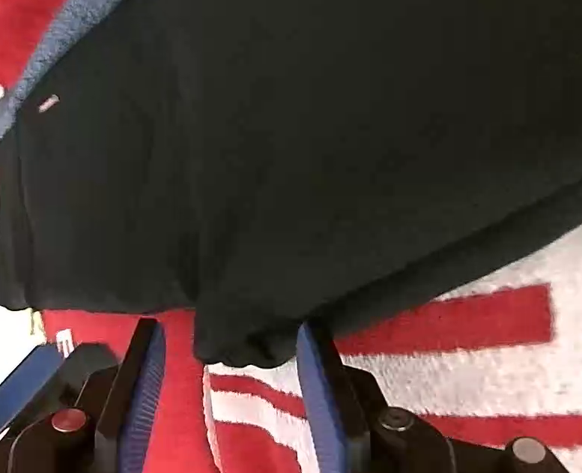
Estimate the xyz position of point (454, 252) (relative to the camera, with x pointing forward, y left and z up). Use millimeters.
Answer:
(106, -39, -4)

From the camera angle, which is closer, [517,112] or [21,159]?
[517,112]

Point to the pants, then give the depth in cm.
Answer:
(389, 43), 10.5 cm

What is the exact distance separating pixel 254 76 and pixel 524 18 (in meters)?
0.09

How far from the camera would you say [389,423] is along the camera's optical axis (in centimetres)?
8.4

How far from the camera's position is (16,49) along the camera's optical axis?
33.9 centimetres

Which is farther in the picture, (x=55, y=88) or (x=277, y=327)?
(x=55, y=88)

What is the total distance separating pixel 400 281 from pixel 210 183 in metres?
0.07

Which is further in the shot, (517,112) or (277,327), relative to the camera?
(277,327)

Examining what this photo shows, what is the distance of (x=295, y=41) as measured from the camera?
0.410 feet

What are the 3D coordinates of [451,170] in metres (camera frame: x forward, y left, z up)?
(0.097, -0.036, 0.014)

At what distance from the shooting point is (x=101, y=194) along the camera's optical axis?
24.2 centimetres

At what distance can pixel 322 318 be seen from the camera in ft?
0.43

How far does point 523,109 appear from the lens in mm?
84

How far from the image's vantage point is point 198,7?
0.16m

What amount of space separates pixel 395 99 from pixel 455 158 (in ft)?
0.07

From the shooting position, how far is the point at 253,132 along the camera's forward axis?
140 mm

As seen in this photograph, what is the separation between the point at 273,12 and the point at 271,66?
0.058 feet
